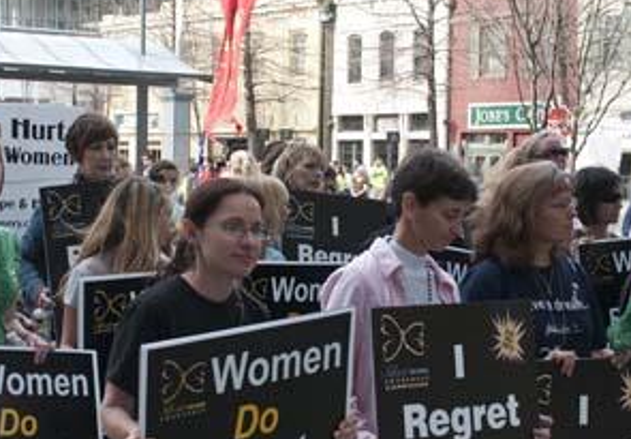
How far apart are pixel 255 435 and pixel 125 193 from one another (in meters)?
2.05

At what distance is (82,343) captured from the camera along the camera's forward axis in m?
5.57

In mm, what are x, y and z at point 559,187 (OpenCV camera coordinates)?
(758, -99, 4723)

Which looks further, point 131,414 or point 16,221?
point 16,221

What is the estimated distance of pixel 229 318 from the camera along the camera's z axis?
397 cm

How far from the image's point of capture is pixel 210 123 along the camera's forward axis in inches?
685

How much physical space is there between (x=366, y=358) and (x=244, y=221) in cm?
71

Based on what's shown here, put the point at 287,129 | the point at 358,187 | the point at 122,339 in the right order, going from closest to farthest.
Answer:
the point at 122,339, the point at 358,187, the point at 287,129

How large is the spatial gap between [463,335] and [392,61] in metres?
46.9

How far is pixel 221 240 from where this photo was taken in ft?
12.8

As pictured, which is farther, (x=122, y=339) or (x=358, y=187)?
(x=358, y=187)

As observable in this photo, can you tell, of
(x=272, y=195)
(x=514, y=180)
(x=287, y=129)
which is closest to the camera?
(x=514, y=180)

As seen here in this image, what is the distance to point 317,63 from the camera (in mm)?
53917

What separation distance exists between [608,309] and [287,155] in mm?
2715

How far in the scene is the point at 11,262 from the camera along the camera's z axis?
201 inches

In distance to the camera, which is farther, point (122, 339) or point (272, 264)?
point (272, 264)

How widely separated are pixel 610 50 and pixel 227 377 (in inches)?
1148

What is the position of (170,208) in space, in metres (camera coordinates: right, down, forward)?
(-0.58, -0.04, 6.00)

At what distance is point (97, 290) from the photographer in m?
5.52

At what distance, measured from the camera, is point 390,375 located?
166 inches

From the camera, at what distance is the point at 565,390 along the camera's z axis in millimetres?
4747

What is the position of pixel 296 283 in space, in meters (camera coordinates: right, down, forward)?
(-0.08, 0.28, 6.48)

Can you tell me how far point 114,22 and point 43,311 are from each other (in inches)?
2110
